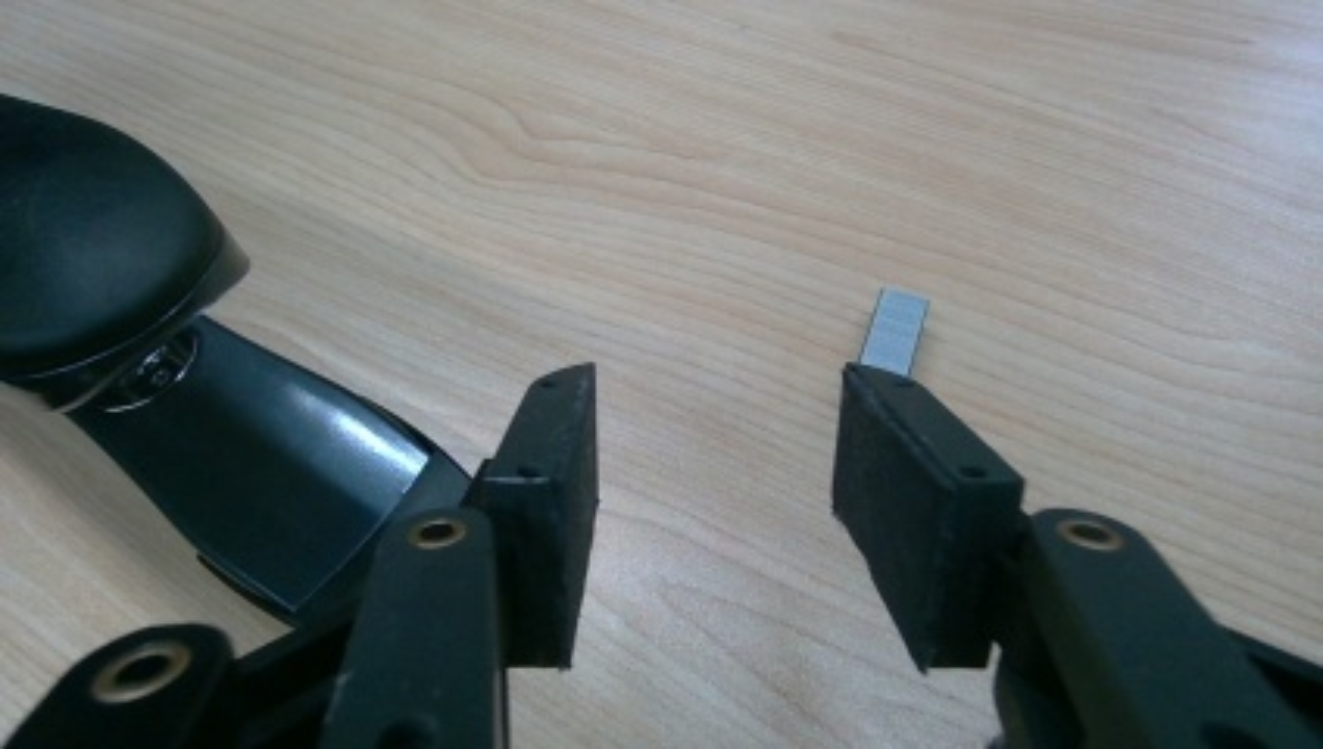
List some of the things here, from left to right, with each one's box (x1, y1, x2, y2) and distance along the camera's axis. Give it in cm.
- black barcode scanner: [0, 97, 468, 621], 15.4 cm
- small grey metal strip: [861, 290, 927, 378], 17.2 cm

